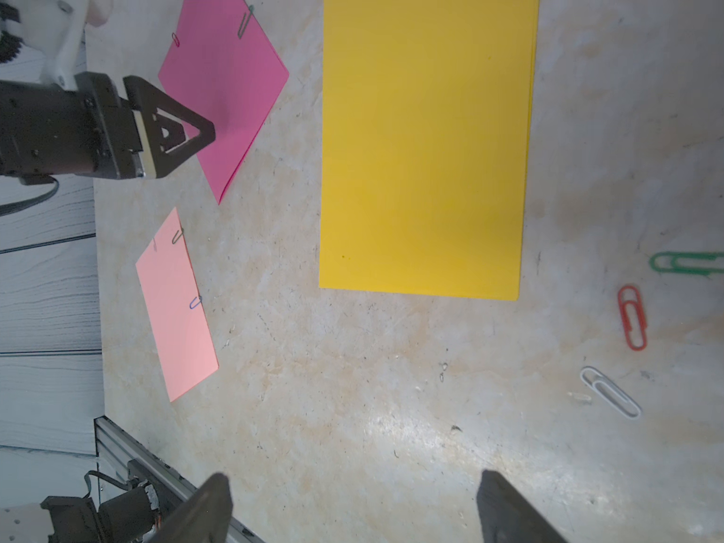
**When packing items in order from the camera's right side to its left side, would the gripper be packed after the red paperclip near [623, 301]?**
Yes.

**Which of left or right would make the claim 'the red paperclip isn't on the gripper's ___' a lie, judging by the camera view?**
Right.

